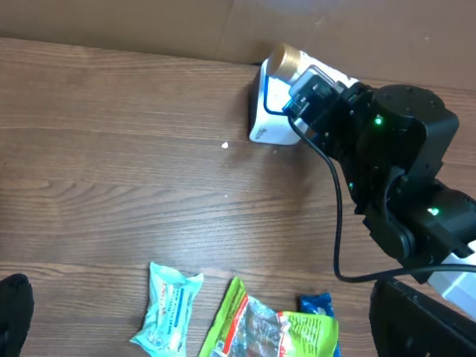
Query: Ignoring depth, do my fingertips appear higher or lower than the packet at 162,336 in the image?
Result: Higher.
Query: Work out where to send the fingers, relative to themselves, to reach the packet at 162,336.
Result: Left 1.8 inches / down 11.7 inches / forward 8.5 inches.
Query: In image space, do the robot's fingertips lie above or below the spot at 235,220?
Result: Below.
